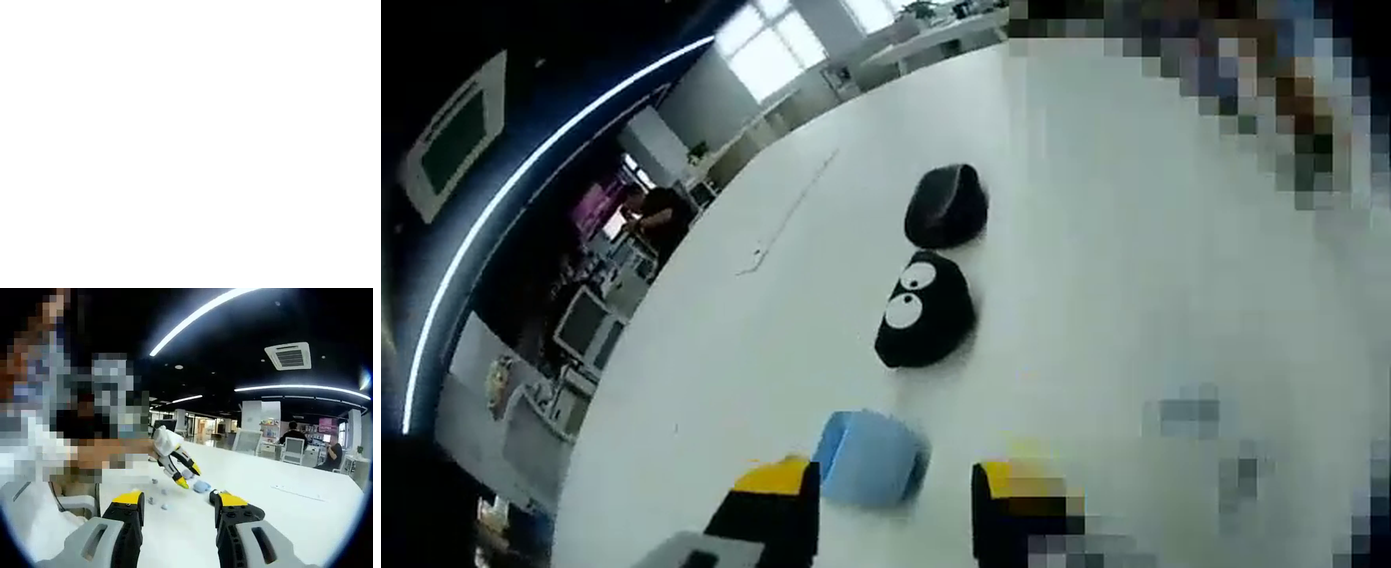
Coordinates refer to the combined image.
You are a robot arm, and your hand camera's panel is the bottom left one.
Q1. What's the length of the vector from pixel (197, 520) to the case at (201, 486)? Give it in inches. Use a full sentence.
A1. Pixel (197, 520) and the case at (201, 486) sit about 6.0 in from each other.

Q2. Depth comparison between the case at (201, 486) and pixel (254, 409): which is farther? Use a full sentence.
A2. Of the case at (201, 486) and pixel (254, 409), the camera is farther from pixel (254, 409).

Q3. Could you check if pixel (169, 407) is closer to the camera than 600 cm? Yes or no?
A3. yes

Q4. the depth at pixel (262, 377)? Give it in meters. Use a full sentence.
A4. Pixel (262, 377) appears at a camera distance of 2.691 m.

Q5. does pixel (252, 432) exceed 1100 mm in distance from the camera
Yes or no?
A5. yes

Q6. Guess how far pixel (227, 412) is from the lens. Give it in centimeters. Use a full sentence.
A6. The depth of pixel (227, 412) is 479.2 cm.

